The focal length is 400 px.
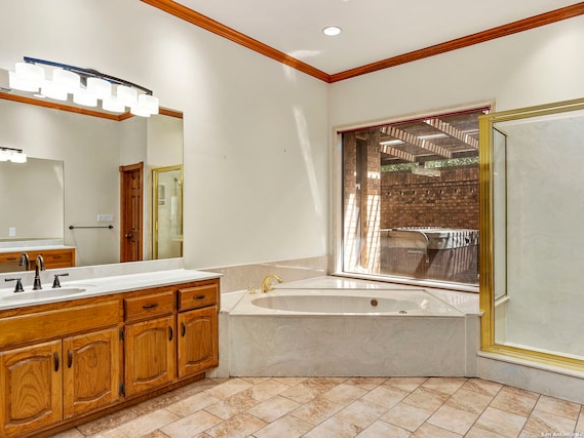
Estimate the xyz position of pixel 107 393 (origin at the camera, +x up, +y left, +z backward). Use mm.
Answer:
(-993, 1050, -2313)

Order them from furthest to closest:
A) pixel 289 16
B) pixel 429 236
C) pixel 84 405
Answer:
1. pixel 429 236
2. pixel 289 16
3. pixel 84 405

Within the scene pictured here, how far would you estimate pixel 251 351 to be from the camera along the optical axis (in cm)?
299

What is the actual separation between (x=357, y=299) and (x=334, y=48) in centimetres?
235

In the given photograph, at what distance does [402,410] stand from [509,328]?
1168 mm

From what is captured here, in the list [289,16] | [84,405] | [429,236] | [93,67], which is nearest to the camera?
[84,405]

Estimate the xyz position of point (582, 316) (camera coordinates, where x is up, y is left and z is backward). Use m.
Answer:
(-0.70, -2.10, -2.86)

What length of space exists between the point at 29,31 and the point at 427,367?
11.2 feet

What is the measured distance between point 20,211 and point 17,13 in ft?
3.80

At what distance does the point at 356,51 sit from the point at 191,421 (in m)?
3.37

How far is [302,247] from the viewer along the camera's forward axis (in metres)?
4.24

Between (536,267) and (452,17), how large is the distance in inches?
82.8

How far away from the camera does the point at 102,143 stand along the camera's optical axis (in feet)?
9.22

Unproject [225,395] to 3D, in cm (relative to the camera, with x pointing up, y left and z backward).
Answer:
(-117, 44, -268)

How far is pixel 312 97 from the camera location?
4352 millimetres

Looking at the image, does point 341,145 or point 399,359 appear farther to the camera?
point 341,145

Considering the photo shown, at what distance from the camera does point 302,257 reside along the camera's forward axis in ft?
13.9

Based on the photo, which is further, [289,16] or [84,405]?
[289,16]

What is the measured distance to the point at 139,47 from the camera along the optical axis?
114 inches

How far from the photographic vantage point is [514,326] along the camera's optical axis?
302 centimetres

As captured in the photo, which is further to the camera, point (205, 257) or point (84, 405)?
point (205, 257)

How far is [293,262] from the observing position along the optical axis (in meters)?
4.10

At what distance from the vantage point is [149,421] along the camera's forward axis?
92.2 inches
